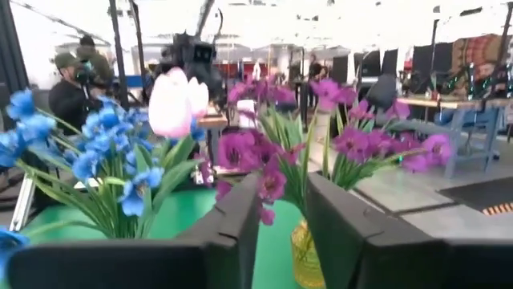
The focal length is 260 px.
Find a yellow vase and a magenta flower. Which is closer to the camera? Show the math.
Yellow vase: pixel (309, 277), depth ≈ 39.1 cm
Magenta flower: pixel (437, 144), depth ≈ 24.3 cm
Comparison: 24.3 < 39.1
Closer: magenta flower
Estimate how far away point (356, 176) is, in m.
0.339
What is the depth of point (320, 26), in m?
4.678
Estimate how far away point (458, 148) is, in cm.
301.1
